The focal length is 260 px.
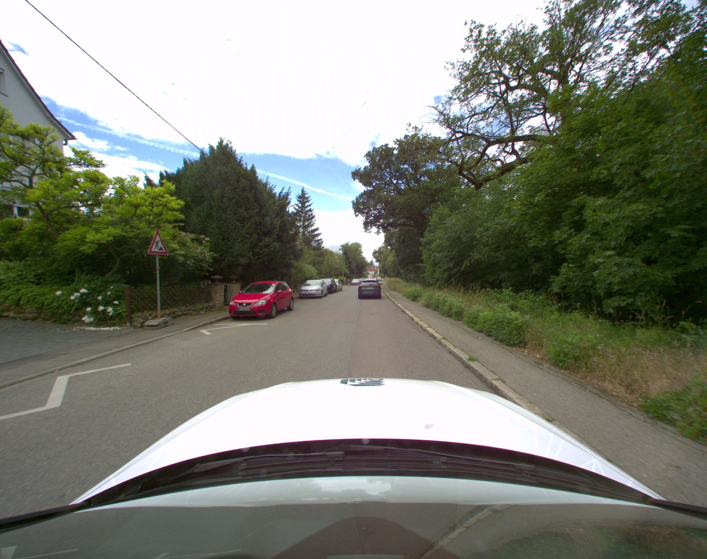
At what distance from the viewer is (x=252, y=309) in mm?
9668

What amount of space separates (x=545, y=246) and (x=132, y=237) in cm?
1480

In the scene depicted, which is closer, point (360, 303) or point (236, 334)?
point (236, 334)

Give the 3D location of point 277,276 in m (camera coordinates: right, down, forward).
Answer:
(-6.15, -0.14, 20.03)

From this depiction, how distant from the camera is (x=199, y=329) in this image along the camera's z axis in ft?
26.5

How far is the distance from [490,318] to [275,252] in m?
11.9

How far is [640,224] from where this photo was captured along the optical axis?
16.2ft

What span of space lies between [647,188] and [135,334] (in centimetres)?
1220

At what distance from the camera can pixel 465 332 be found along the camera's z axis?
261 inches

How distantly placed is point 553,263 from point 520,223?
6.60ft

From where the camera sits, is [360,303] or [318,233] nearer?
[360,303]

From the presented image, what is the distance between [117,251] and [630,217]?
13786mm

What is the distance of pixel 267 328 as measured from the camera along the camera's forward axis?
7.88m

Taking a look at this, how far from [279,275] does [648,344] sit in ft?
62.6

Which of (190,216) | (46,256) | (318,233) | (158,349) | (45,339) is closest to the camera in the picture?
(158,349)

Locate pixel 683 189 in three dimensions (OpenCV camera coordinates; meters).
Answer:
(6.15, -1.65, 5.00)

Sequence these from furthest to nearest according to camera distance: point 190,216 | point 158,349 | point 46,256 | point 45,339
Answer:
point 190,216 > point 46,256 > point 45,339 > point 158,349

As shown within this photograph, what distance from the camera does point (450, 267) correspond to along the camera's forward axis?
19051 mm

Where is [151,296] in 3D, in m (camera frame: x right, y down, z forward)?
(-7.08, 0.63, 9.05)

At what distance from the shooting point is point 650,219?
4.87m

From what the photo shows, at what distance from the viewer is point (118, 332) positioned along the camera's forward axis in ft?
23.9

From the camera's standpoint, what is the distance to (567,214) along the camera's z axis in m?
7.57

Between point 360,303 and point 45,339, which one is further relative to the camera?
point 360,303
